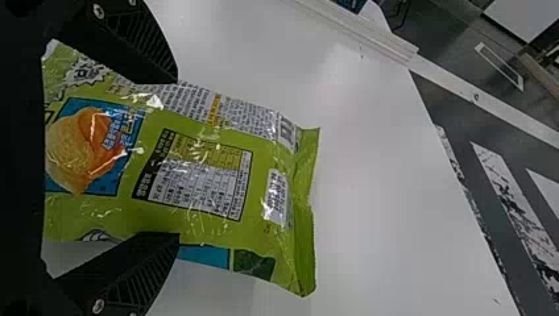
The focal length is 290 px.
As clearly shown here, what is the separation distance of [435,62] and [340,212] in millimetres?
3887

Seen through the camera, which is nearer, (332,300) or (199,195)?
(199,195)

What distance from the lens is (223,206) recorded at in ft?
0.60

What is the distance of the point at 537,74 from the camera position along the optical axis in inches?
239.89

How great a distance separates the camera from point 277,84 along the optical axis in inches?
15.49

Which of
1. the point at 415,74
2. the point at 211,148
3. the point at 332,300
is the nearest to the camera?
the point at 211,148

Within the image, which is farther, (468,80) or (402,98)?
(468,80)

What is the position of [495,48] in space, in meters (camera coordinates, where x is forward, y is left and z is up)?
(6.179, -4.596, 2.374)

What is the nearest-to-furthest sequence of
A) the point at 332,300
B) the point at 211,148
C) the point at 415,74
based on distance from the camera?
1. the point at 211,148
2. the point at 332,300
3. the point at 415,74

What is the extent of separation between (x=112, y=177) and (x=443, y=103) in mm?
3127

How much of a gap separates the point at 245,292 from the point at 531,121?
4943 mm

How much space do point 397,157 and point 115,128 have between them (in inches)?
14.06

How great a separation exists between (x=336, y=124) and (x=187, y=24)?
0.808ft

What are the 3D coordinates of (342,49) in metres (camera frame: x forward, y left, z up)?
(0.568, -0.115, 0.214)

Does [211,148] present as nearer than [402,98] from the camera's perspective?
Yes

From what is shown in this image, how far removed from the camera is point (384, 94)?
0.52m

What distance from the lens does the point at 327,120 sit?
0.39 meters

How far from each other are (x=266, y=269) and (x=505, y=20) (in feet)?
31.84

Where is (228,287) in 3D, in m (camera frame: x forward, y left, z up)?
(0.208, 0.040, -0.096)

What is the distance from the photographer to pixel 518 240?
1.88m

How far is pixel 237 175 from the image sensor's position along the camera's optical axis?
19.7cm

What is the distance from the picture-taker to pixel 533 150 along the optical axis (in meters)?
3.11

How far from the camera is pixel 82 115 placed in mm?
182
